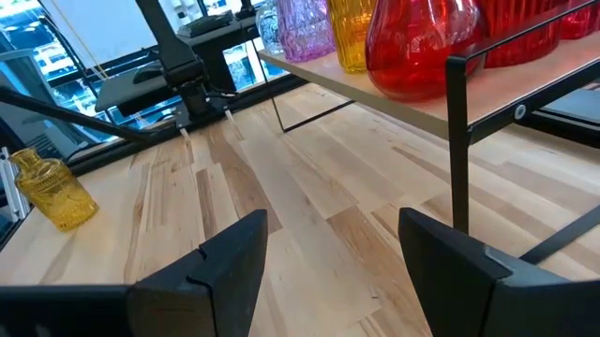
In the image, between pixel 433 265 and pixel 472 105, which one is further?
pixel 472 105

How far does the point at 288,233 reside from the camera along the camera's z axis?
0.334m

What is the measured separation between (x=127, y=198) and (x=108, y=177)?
0.483 ft

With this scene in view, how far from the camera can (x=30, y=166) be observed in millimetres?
439

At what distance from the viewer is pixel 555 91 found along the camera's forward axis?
0.159 metres

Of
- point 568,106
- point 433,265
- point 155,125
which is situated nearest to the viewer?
point 433,265

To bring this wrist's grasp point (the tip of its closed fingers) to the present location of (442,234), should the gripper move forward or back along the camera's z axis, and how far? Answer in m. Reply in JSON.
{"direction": "back", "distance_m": 0.028}

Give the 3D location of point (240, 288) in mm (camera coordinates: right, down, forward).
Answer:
(-16, 29, 75)

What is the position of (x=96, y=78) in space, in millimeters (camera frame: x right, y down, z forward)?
(-2054, -894, 2933)

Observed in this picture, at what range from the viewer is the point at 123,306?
0.115ft

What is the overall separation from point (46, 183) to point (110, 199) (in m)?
0.094

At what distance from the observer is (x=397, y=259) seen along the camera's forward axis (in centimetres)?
26.7

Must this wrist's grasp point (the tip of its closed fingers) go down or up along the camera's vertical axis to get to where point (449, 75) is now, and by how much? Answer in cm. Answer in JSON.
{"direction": "up", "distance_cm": 6.1}

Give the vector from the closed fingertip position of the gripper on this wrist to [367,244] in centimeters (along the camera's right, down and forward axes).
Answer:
(4.7, 5.3, 18.1)

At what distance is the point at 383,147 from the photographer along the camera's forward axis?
1.392ft

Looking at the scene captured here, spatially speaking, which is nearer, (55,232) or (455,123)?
(455,123)

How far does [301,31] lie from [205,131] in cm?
41.8

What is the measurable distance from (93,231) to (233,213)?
23.4 cm

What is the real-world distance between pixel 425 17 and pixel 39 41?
3.733 m

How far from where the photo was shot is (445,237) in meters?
0.080

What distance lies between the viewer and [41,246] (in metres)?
0.451

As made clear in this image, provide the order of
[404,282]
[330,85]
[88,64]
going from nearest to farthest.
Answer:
[404,282], [330,85], [88,64]

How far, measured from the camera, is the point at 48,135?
1.420m

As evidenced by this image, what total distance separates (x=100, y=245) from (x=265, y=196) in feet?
0.781

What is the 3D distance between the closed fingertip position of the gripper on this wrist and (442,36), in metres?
0.118

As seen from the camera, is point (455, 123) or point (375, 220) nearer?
point (455, 123)

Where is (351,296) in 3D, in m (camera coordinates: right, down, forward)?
(0.037, 0.105, 0.250)
